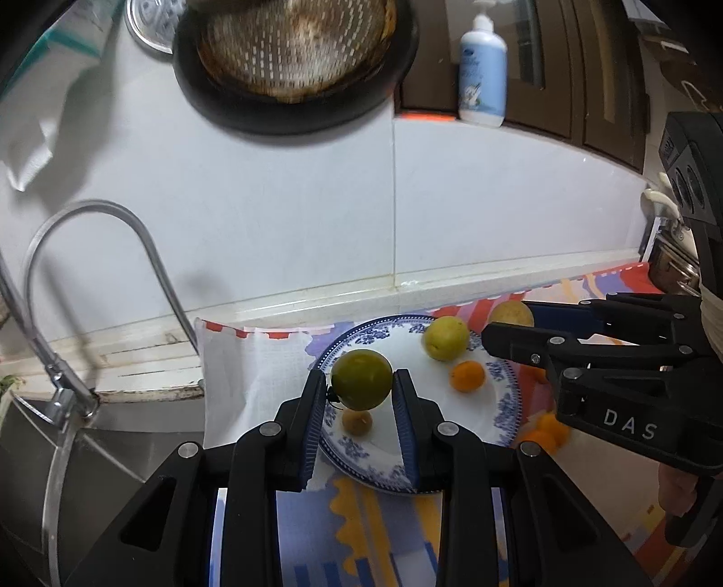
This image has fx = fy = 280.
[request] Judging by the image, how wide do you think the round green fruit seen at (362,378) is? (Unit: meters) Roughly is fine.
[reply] To fit around the round green fruit seen at (362,378), the fingers should spread 0.03 meters.
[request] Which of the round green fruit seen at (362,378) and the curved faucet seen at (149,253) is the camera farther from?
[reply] Checking the round green fruit seen at (362,378) against the curved faucet seen at (149,253), the farther from the camera turns out to be the curved faucet.
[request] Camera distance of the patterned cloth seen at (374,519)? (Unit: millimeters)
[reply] The patterned cloth seen at (374,519) appears at a camera distance of 171 millimeters.
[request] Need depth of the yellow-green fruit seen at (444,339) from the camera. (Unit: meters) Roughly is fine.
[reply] Relative to the camera, the yellow-green fruit seen at (444,339) sits at a depth of 0.27 meters.
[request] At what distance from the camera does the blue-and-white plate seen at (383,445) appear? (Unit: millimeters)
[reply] Relative to the camera, the blue-and-white plate seen at (383,445) sits at a depth of 224 millimeters.
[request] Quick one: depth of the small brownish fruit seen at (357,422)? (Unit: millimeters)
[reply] The distance between the lens and the small brownish fruit seen at (357,422) is 227 millimeters.
